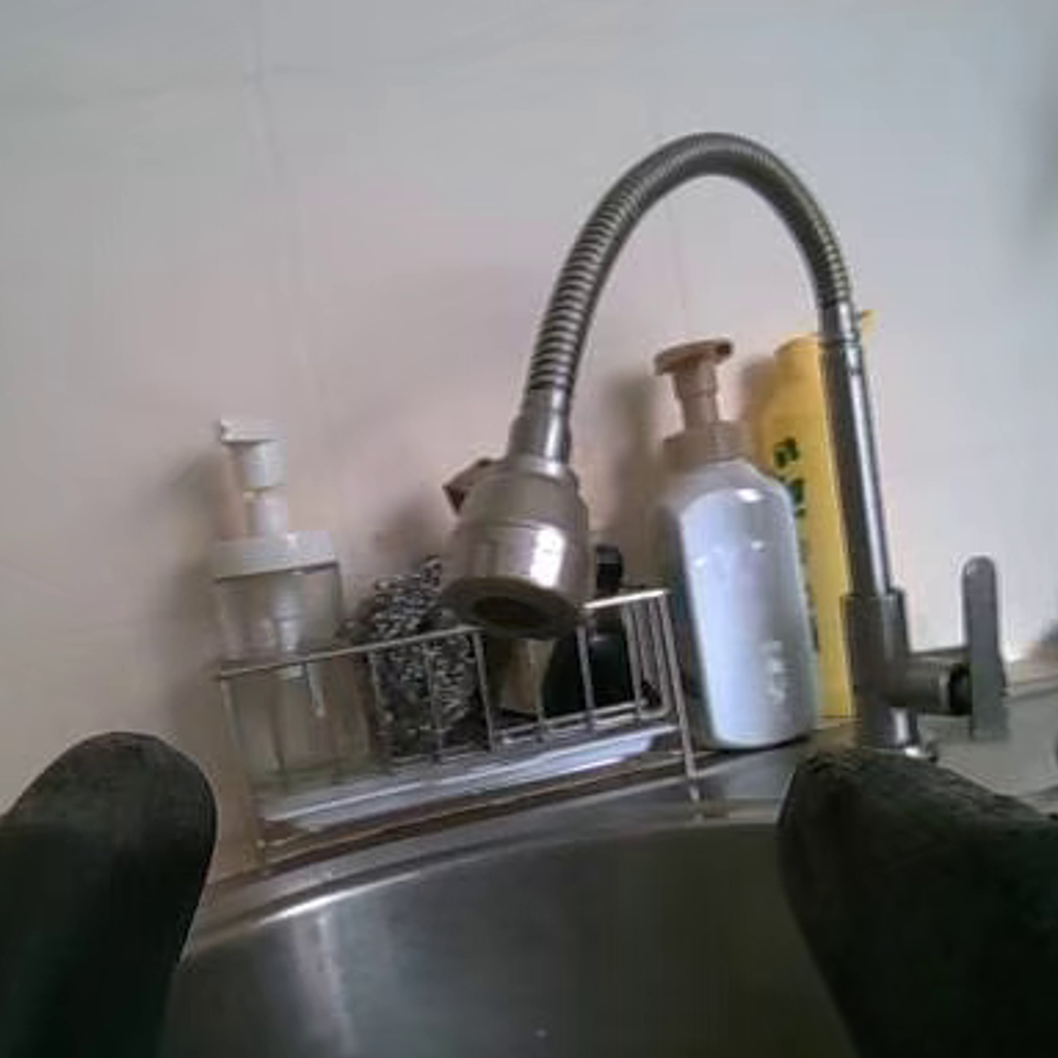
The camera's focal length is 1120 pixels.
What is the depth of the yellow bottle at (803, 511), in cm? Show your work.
True span ≈ 18.4 cm
Edges: (782, 347), (831, 717)
Span in pixels = √((831 − 782)² + (717 − 347)²) = 373 px
Depth = focal length × true span / span in pixels = 1120 × 18.4 / 373 = 55.2 cm
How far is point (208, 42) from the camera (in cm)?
51.5
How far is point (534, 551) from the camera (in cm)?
28.9
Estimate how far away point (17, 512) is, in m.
0.51
